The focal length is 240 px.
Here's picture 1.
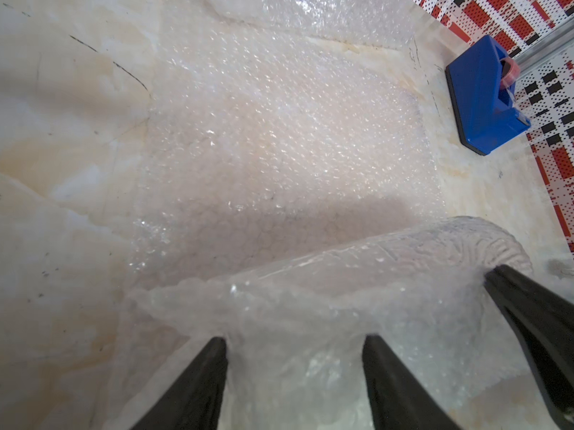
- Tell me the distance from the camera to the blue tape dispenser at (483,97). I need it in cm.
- around 33.6 centimeters
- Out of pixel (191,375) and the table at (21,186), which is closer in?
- pixel (191,375)
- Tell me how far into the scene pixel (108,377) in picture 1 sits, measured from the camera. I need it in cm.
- around 11.3 centimeters
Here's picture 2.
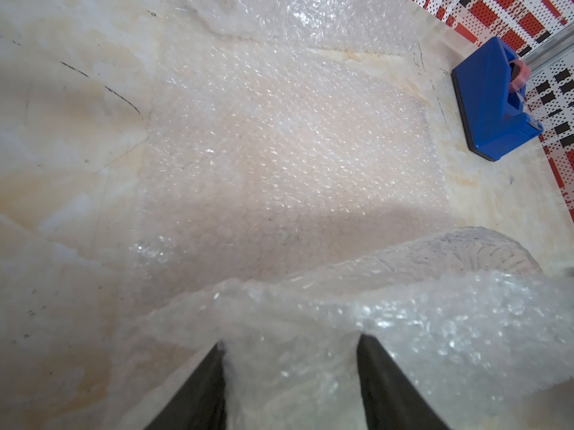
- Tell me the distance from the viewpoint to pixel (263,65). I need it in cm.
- around 20.9 centimeters
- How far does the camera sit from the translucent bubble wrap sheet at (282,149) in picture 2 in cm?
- around 19.2 centimeters
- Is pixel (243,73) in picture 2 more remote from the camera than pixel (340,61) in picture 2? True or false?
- false
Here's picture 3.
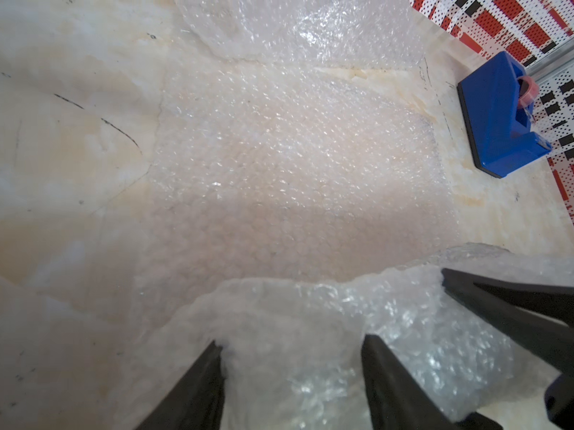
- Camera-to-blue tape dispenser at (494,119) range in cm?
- around 31.9 centimeters
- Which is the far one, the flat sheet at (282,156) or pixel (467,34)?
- pixel (467,34)
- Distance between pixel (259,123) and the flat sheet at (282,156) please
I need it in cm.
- around 3.0 centimeters
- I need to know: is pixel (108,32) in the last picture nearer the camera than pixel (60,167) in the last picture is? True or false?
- false
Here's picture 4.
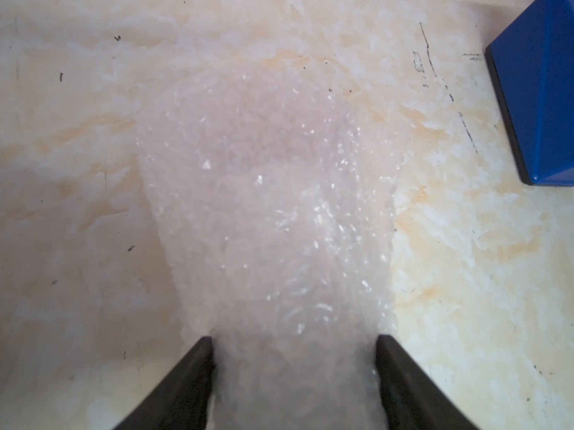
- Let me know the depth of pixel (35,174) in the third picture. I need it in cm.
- around 12.3 centimeters
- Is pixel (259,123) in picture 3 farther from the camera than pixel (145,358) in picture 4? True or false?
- true
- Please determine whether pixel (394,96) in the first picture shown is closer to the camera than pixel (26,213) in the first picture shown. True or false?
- false
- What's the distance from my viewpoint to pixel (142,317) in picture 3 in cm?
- around 12.5 centimeters
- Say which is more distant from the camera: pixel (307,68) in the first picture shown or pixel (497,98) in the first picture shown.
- pixel (497,98) in the first picture shown
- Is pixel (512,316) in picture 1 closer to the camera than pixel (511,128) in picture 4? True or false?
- true
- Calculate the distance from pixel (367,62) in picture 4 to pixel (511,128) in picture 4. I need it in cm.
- around 15.4 centimeters
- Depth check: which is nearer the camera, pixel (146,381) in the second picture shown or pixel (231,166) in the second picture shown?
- pixel (146,381) in the second picture shown
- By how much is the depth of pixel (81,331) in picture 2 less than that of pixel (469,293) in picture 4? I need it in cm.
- 6.8 centimeters
